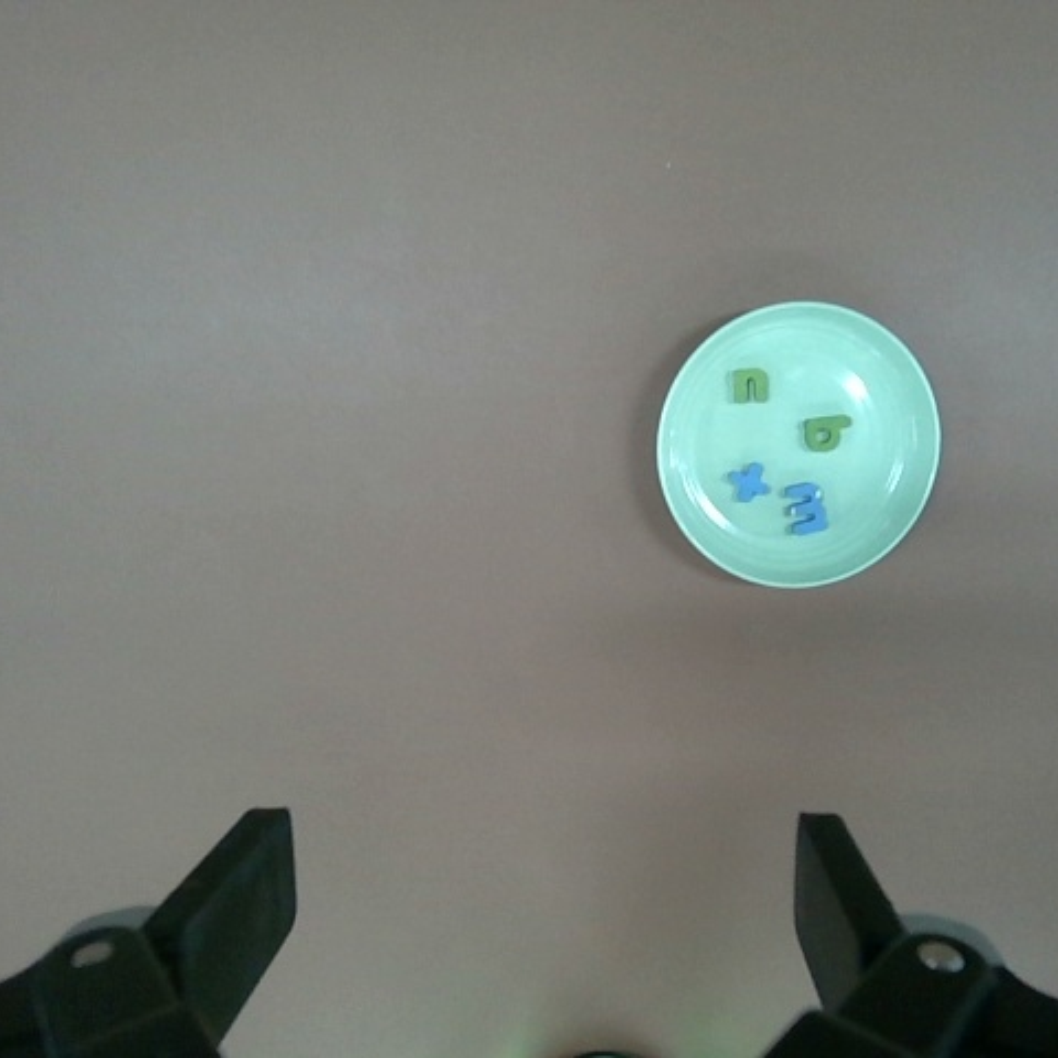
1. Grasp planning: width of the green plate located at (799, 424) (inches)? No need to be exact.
8
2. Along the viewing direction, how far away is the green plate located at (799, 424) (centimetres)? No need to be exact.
62
